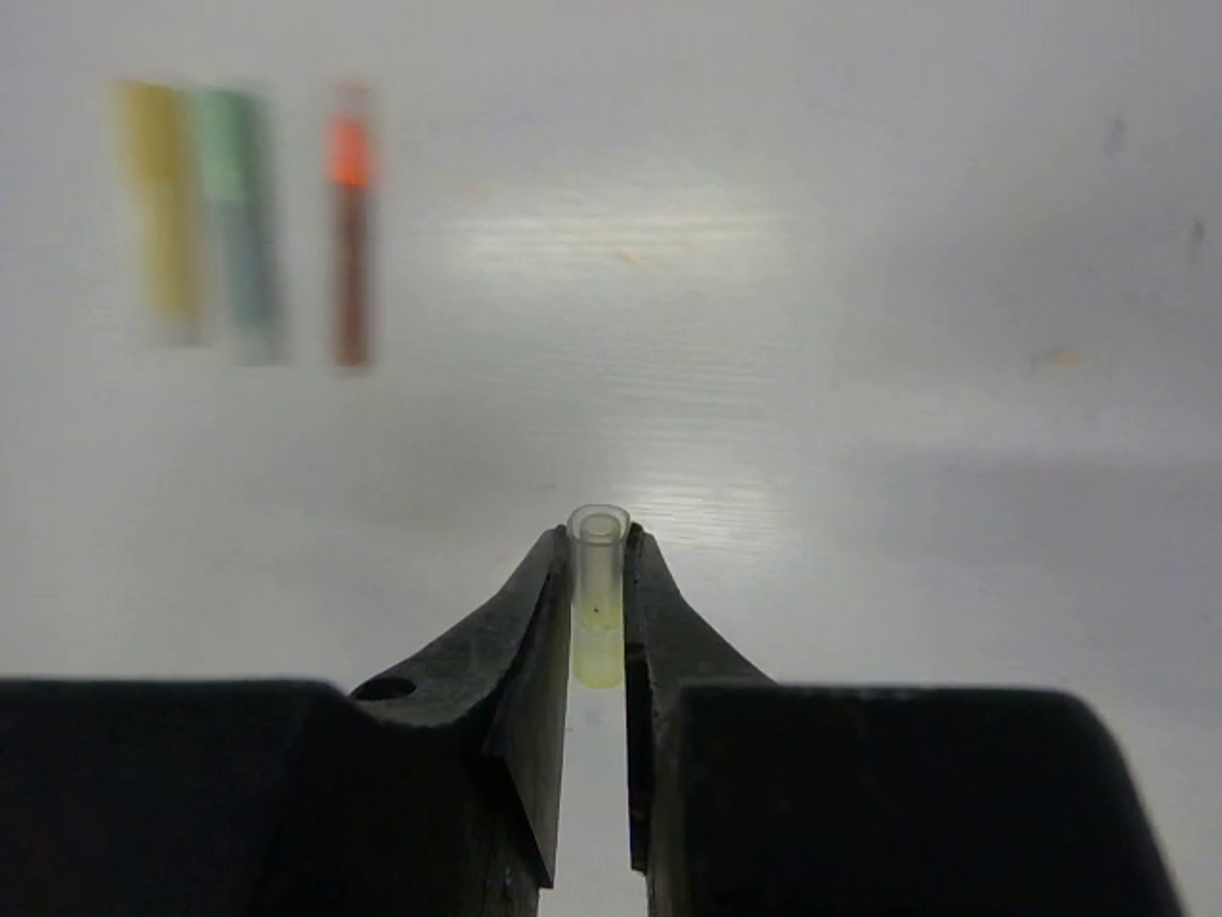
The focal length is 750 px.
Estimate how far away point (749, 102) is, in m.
0.236
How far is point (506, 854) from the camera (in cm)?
6.8
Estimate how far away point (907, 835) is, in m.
0.030
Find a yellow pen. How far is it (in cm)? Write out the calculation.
Position in the image: (149, 109)
Opposite edges: (150, 84), (174, 343)
Apparent size = sqrt((174 - 150)^2 + (343 - 84)^2) = 260 px
Actual size ≈ 11.4 cm
Depth = focal length * actual size / apparent size = 750 * 11.4 / 260 = 32.9 cm
